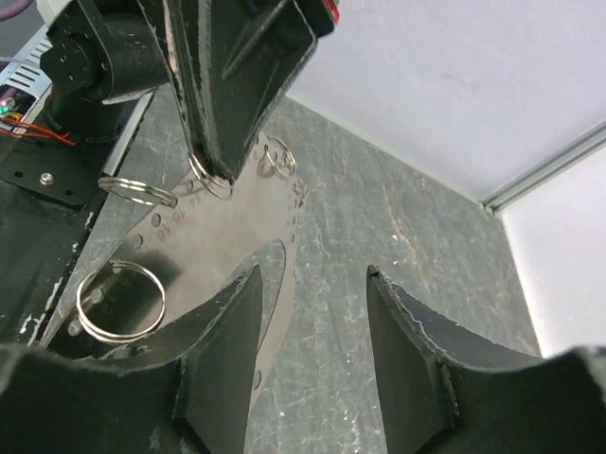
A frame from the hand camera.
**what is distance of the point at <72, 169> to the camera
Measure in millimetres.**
388

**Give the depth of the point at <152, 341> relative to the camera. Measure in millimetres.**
83

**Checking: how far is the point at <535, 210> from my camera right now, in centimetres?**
82.8

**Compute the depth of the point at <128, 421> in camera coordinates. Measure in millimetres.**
51

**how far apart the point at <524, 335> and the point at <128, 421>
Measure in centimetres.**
75.8

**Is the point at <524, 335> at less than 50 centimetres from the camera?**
no

